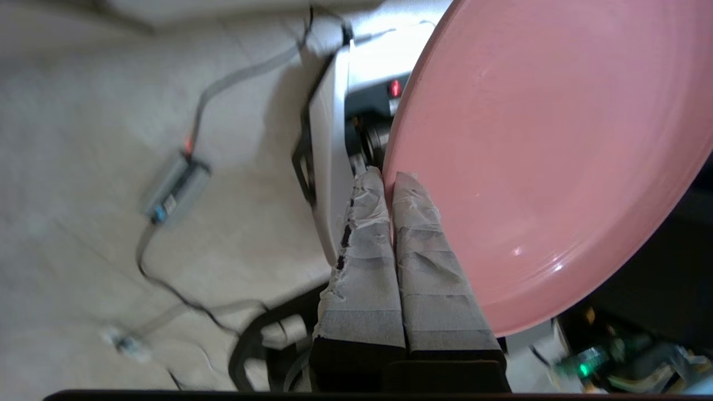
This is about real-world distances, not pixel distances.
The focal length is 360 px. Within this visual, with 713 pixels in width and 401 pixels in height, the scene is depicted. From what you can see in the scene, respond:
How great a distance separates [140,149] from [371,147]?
24.93 inches

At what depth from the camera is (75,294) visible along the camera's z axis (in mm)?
1081

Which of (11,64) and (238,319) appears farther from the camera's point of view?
(238,319)

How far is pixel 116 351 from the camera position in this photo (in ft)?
3.897

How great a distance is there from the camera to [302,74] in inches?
40.25

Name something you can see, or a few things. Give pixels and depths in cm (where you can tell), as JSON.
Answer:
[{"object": "small grey adapter", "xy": [174, 189], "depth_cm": 100.1}, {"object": "plate", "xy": [546, 167]}]

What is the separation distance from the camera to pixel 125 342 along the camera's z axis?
117.4 centimetres

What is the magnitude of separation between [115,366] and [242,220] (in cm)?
68.1

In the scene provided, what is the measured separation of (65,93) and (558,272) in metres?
1.126

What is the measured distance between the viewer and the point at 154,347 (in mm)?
1219

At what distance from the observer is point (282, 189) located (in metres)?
1.131

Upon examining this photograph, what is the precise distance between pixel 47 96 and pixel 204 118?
0.359 metres

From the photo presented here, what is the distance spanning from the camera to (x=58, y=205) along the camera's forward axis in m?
0.976

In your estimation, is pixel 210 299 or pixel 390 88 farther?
pixel 210 299

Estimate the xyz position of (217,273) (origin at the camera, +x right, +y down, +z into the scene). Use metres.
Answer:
(-0.461, 0.218, 1.180)

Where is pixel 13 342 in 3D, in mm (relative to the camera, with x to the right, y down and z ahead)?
(-1045, 411, 1085)

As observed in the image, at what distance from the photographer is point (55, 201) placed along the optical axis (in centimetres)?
97.1
